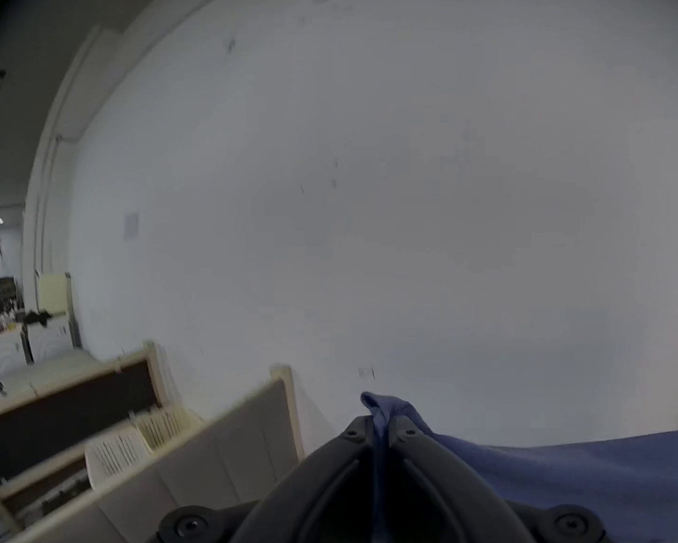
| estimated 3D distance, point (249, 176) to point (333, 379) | 27.7 inches |
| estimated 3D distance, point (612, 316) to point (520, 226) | 13.8 inches |
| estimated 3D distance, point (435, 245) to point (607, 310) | 19.3 inches |
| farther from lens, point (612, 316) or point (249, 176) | Point (249, 176) |
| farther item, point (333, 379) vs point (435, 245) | Point (333, 379) |
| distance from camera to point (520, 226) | 20.8 inches |
